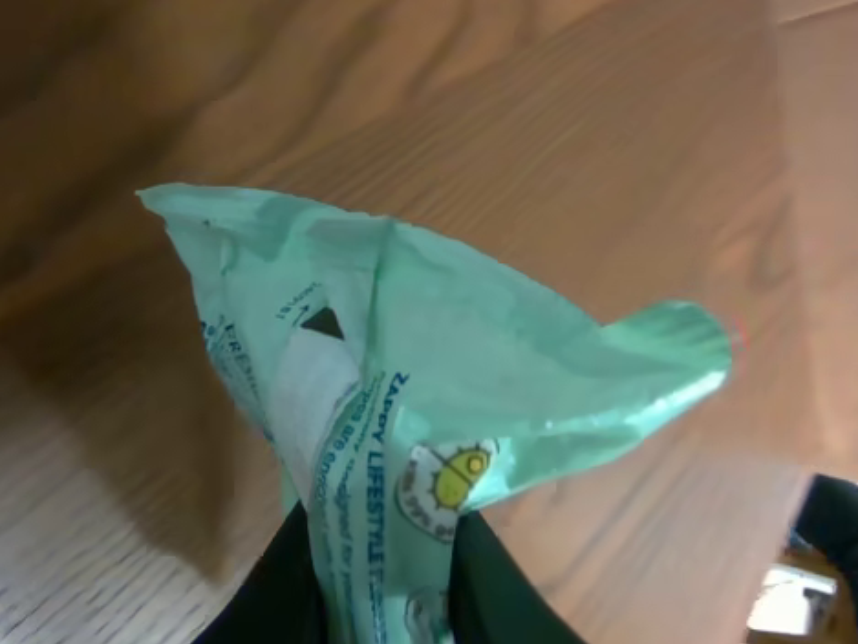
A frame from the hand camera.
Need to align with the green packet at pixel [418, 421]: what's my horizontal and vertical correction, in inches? right: 0.2 in, up: 1.1 in
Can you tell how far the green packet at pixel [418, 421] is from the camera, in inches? 2.9 in
